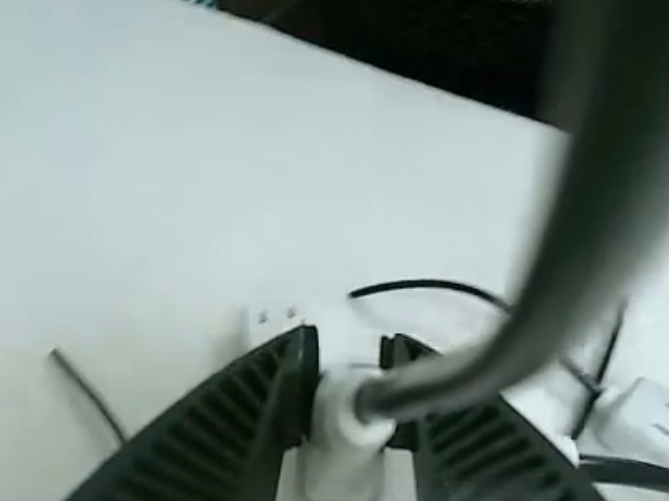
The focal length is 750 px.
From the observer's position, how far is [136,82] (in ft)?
1.433

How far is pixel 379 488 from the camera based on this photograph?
0.132 meters

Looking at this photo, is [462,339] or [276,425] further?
[462,339]

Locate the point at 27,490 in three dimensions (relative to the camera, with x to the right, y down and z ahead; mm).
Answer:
(-110, 86, 281)

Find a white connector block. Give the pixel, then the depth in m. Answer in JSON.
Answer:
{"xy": [656, 423], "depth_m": 0.285}

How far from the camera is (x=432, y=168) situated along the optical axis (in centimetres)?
39.9

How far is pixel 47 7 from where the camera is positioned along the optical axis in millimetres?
480

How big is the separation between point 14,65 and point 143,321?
7.97 inches

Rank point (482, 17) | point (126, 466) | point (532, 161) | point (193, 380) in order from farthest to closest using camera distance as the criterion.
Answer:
1. point (482, 17)
2. point (532, 161)
3. point (193, 380)
4. point (126, 466)

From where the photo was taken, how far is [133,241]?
359 mm

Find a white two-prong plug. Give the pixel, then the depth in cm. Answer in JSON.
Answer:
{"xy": [336, 448], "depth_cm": 12.5}

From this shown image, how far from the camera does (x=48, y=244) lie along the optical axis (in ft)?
1.169

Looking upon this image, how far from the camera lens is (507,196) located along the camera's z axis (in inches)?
15.19

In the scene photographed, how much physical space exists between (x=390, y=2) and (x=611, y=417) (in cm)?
58.9

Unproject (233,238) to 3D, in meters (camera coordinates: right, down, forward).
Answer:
(-0.048, -0.006, 0.362)

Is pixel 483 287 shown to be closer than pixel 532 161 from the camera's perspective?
Yes

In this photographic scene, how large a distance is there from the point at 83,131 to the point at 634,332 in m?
0.296

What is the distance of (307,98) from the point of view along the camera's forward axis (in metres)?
0.432

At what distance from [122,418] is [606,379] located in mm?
201
